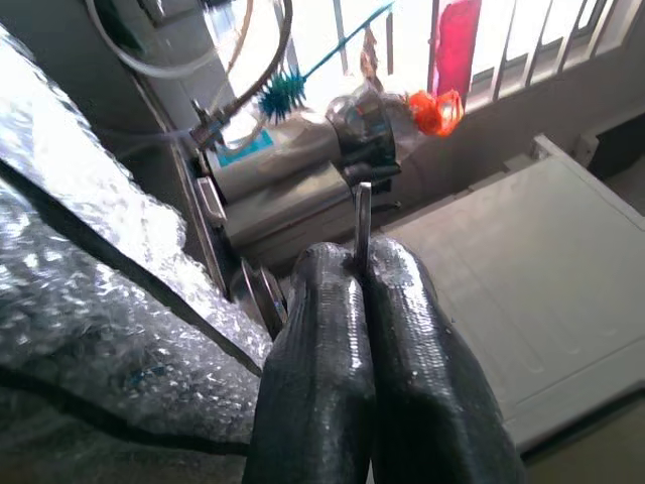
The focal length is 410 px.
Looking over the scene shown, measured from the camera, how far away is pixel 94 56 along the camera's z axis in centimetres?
53.6

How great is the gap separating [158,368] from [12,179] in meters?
0.110

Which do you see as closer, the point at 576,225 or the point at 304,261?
the point at 304,261

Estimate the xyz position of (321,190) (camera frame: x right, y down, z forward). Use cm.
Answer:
(-0.7, -8.0, 66.2)

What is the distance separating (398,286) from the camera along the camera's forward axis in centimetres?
7.3

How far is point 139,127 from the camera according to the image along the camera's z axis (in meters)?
0.634

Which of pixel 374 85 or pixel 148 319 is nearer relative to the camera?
pixel 148 319

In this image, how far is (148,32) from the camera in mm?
560

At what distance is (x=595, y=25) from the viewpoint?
107.8 centimetres

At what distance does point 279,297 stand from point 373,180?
0.268 metres

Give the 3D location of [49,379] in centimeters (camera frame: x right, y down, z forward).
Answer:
(-10.1, 5.1, 14.8)

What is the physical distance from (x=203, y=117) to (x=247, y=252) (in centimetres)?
24.2

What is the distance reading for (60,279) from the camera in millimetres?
132

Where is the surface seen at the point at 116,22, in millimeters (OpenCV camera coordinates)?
(-268, -277, 518)

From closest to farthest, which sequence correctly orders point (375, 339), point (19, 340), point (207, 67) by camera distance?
point (375, 339)
point (19, 340)
point (207, 67)

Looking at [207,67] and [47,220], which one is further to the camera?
[207,67]

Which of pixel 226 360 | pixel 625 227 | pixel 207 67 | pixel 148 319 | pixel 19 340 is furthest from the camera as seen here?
pixel 625 227

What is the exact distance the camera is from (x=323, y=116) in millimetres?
699

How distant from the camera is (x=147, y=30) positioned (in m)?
0.557

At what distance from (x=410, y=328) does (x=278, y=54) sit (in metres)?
0.519

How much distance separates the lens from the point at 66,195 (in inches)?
5.28

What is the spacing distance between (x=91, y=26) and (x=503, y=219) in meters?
0.851
